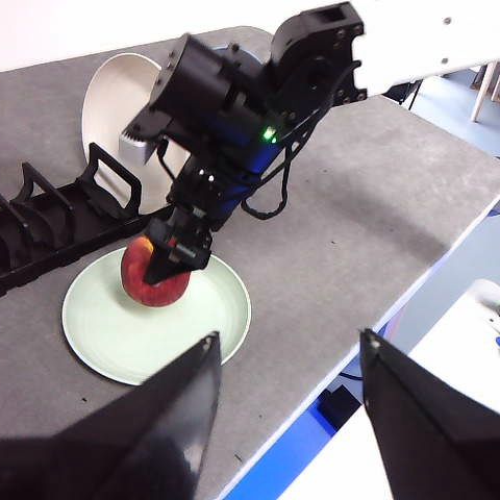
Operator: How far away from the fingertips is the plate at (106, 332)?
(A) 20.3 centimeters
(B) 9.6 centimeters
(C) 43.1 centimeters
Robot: C
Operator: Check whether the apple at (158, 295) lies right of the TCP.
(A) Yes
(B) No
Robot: B
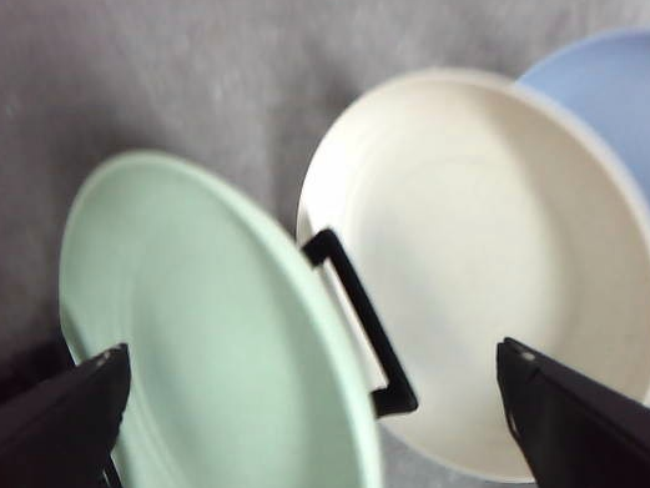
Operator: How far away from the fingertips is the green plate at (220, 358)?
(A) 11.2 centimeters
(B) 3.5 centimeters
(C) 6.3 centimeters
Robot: A
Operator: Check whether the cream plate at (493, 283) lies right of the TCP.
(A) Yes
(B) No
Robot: A
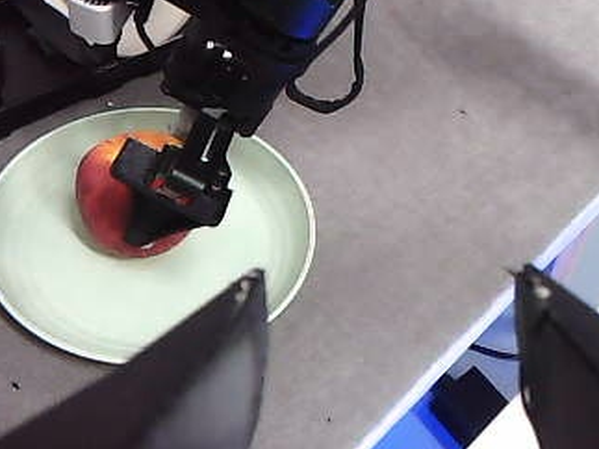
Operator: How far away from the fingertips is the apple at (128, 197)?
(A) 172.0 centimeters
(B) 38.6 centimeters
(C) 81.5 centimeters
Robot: B
